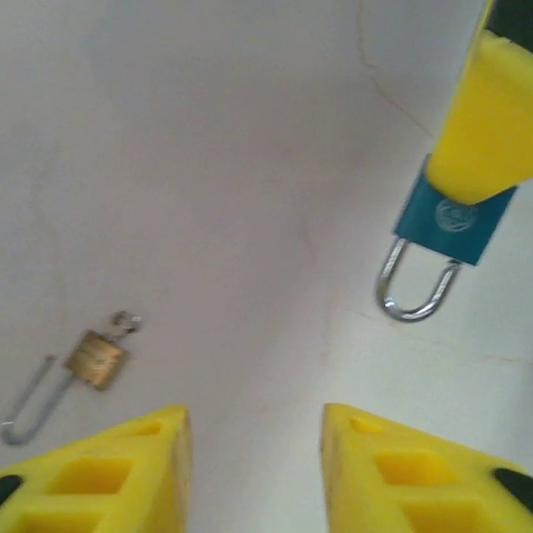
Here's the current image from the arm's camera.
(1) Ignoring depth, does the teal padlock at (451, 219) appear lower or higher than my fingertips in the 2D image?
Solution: In the 2D image, the teal padlock at (451, 219) appears higher than the fingertips.
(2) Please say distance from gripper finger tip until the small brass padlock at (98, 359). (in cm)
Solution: Around 18.1 centimetres to the small brass padlock at (98, 359).
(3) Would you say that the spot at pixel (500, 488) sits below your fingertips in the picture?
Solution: Yes.
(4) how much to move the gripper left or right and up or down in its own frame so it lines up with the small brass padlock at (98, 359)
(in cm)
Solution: To center the small brass padlock at (98, 359) on the tool axis, the gripper moves 8.9 centimetres to the left and 8.5 centimetres down.
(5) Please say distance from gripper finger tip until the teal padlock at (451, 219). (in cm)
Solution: Around 7.6 centimetres to the teal padlock at (451, 219).
